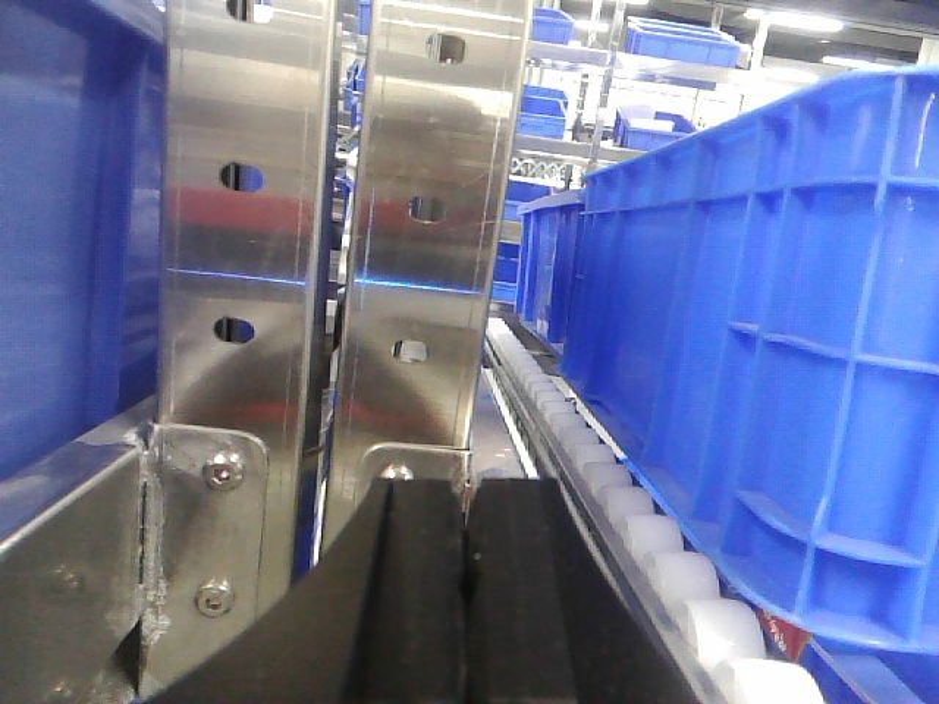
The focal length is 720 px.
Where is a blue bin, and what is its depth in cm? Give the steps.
Pixel: (751, 345)
Edge pixels: (750, 113), (750, 599)
Size in pixels = 599 - 113 = 486 px
True size: about 15.6 cm
Depth = focal length * true size / size in pixels = 720 * 15.6 / 486 = 23.1 cm
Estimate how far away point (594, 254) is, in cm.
47.8
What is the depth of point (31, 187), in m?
0.224
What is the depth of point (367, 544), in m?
0.092
